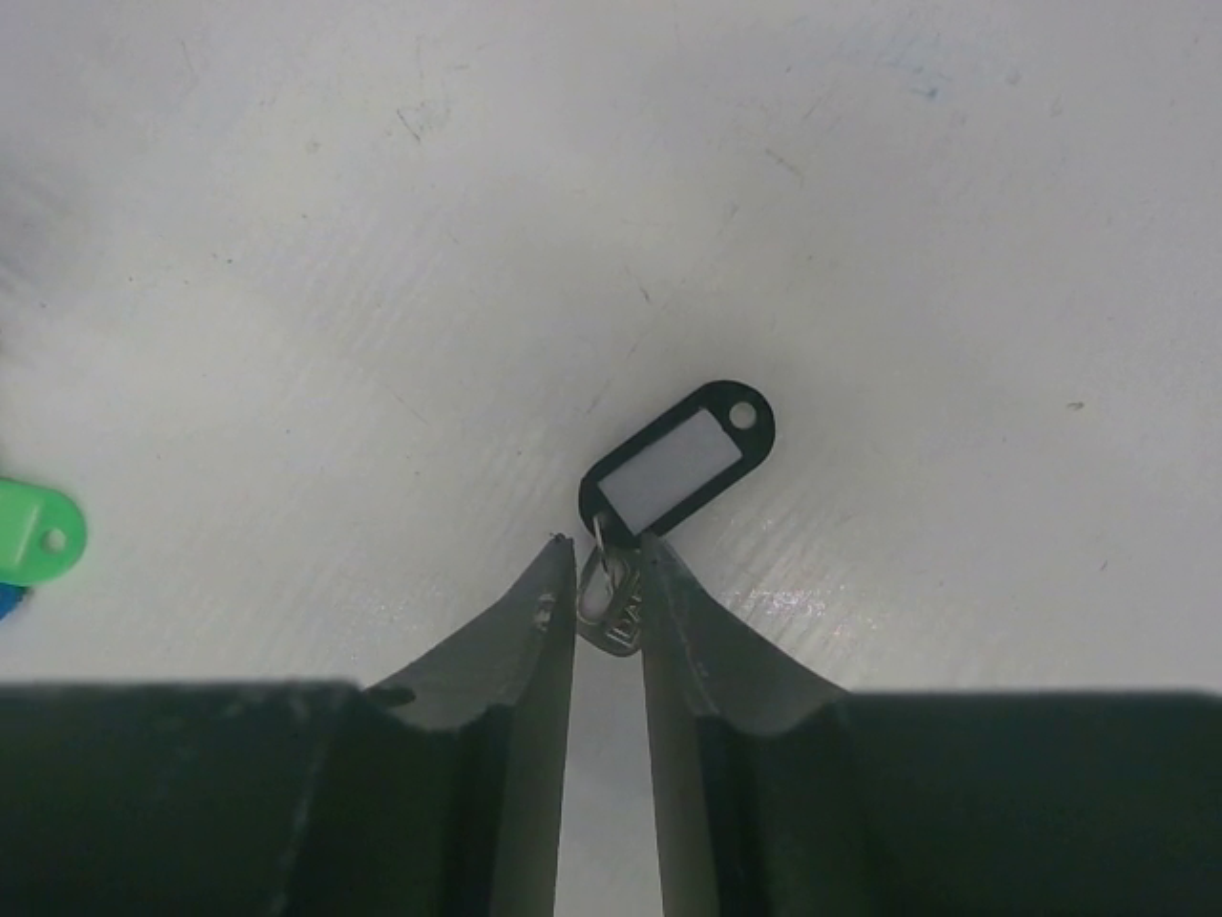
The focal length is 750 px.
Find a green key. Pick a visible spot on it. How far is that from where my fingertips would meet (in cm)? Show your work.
Where the fingertips would meet: pixel (606, 556), depth ≈ 14.9 cm
Green key: pixel (41, 520), depth ≈ 16.9 cm
Ahead = object depth - fingertip depth = 16.9 - 14.9 = 2.0 cm
Right of the fingertips ≈ -13.0 cm
Down from the fingertips ≈ -0.6 cm
Straight-line distance = √(ahead² + right² + down²) = √(2.0² + (-13.0)² + (-0.6)²) = 13.2 cm
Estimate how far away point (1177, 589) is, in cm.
16.3
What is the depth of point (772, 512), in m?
0.167
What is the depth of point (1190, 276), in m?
0.165
